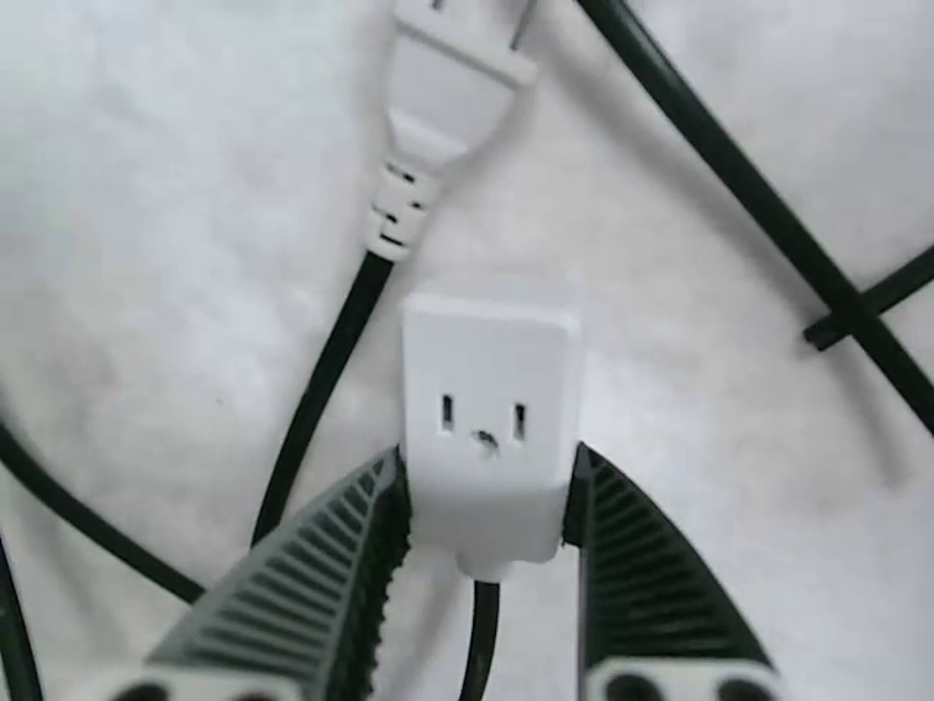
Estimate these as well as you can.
what is distance of the white connector block at (491,346) to the camera -> 0.098 meters
What's the real length of the white connector block at (491,346), longest dimension? -> 0.053 meters
gripper aperture needed for the white connector block at (491,346)? -> 0.027 meters
